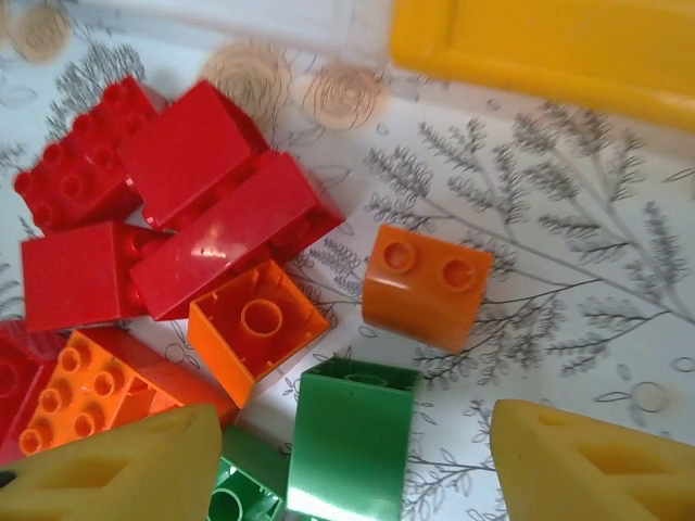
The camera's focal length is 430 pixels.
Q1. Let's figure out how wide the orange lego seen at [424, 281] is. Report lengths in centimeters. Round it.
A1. 3 cm.

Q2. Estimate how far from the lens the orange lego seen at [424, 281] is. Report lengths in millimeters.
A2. 113 mm.

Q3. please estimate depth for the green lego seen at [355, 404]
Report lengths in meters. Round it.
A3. 0.11 m.

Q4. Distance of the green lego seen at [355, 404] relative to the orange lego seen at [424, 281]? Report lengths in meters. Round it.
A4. 0.04 m.

